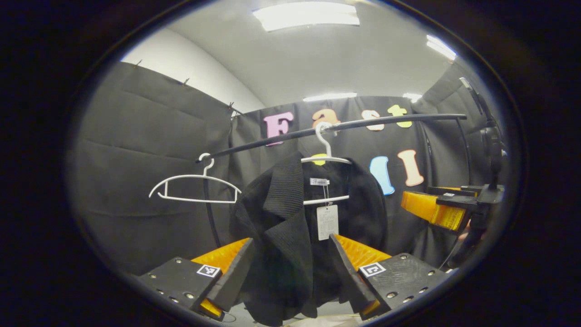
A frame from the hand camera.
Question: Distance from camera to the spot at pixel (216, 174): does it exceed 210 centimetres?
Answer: no

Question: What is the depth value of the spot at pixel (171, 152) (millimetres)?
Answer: roughly 750 millimetres

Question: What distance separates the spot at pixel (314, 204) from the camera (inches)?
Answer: roughly 12.9 inches

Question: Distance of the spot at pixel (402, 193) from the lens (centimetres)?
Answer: roughly 81.7 centimetres

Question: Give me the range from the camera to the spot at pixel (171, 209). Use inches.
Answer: roughly 25.7 inches

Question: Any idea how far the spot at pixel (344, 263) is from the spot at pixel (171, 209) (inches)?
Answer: roughly 39.8 inches

